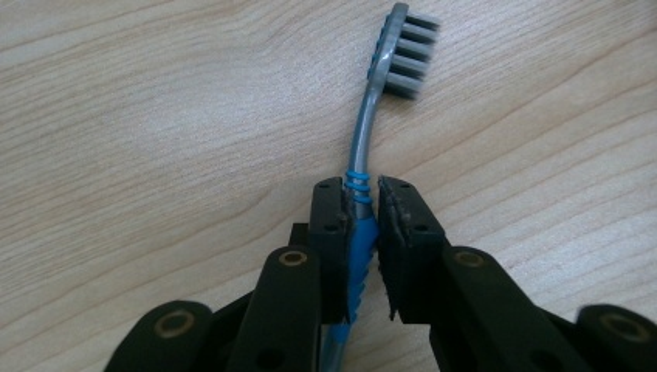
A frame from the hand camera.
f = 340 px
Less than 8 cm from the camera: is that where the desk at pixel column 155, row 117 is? No.
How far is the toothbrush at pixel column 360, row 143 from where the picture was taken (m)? 0.090 m.
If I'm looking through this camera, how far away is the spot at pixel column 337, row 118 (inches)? 4.5 in.
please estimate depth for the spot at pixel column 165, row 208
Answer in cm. 11.4 cm.
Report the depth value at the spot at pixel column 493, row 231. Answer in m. 0.110 m.
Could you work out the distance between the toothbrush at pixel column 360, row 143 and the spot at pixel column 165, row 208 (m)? 0.071 m.
